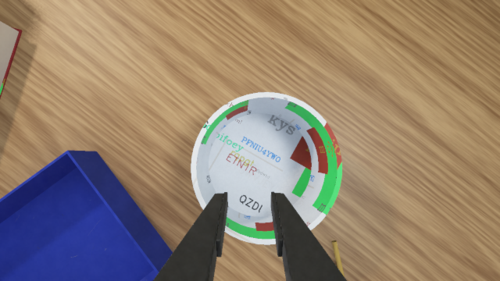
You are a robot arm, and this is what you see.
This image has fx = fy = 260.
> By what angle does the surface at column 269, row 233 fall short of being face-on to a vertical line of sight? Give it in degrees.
89°
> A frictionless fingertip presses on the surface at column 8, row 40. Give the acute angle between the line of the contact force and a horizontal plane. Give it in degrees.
0°
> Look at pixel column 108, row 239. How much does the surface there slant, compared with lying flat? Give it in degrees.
0°
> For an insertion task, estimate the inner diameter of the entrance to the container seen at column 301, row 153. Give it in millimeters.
84 mm
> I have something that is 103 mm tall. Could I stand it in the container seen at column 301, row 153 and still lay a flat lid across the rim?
No
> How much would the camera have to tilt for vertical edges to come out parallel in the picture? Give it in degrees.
86°
